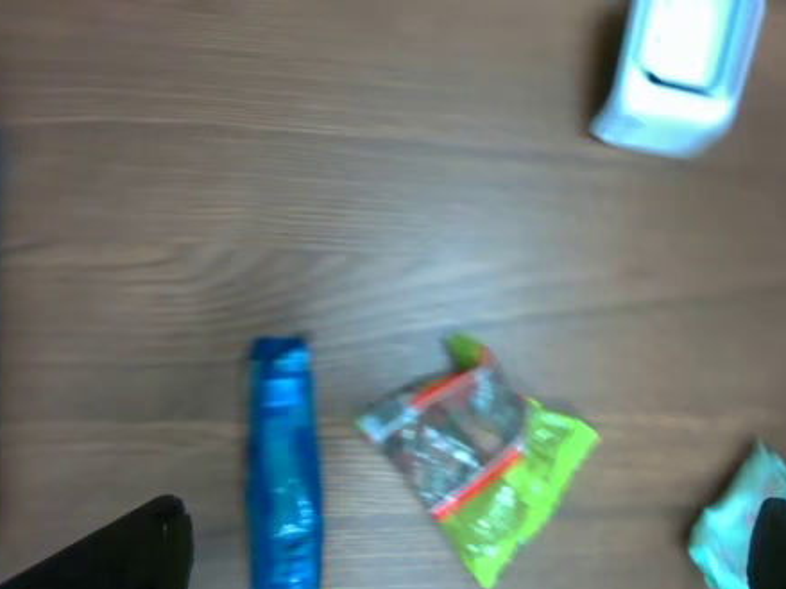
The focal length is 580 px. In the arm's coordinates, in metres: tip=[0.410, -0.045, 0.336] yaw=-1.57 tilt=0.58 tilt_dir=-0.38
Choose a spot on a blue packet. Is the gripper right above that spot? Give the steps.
Blue packet: pixel (283, 495)
Spot straight below the gripper: (351, 401)
Offset right in the image: about -0.044 m
Offset up in the image: about -0.058 m
Image right, in the arm's axes = (cos(yaw), sin(yaw)) = (cos(-1.57), sin(-1.57)) = (0.001, -1.000)
Image up, in the arm's axes = (-sin(yaw), cos(yaw)) = (1.000, 0.001)
Move = offset right * image right + offset up * image up = -0.044 * (0.001, -1.000) + (-0.058) * (1.000, 0.001) = (-0.058, 0.044) m
Target = tip + move = (0.410, -0.045) + (-0.058, 0.044) = (0.352, -0.001) m
Distance to move = sqrt((-0.058)^2 + 0.044^2) = 0.073 m
Lined up (within 0.02 m)? 0.073 >= 0.02, so no
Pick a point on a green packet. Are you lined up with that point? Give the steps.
Green packet: pixel (486, 450)
Spot straight below the gripper: (351, 401)
Offset right in the image: about 0.091 m
Offset up in the image: about -0.031 m
Image right, in the arm's axes = (cos(yaw), sin(yaw)) = (cos(-1.57), sin(-1.57)) = (0.001, -1.000)
Image up, in the arm's axes = (-sin(yaw), cos(yaw)) = (1.000, 0.001)
Move = offset right * image right + offset up * image up = 0.091 * (0.001, -1.000) + (-0.031) * (1.000, 0.001) = (-0.031, -0.091) m
Target = tip + move = (0.410, -0.045) + (-0.031, -0.091) = (0.379, -0.136) m
Distance to move = sqrt((-0.031)^2 + (-0.091)^2) = 0.096 m
Lined up (within 0.02 m)? 0.096 >= 0.02, so no
